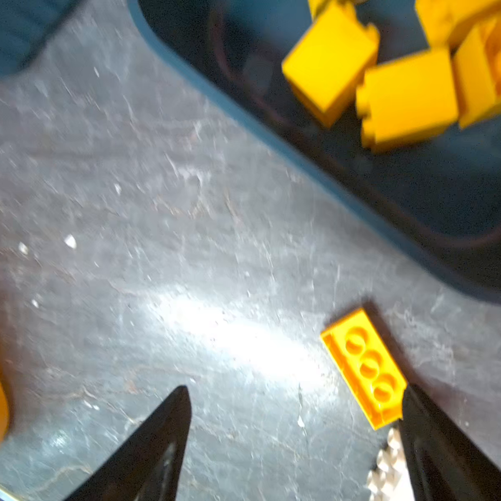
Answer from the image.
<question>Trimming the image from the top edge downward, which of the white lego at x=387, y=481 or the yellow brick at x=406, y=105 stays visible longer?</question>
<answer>the white lego</answer>
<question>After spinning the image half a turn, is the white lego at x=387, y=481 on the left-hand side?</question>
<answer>yes</answer>
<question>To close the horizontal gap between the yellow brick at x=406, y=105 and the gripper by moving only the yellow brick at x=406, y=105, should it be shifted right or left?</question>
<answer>left</answer>
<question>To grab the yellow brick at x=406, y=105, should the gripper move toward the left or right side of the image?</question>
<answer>right</answer>
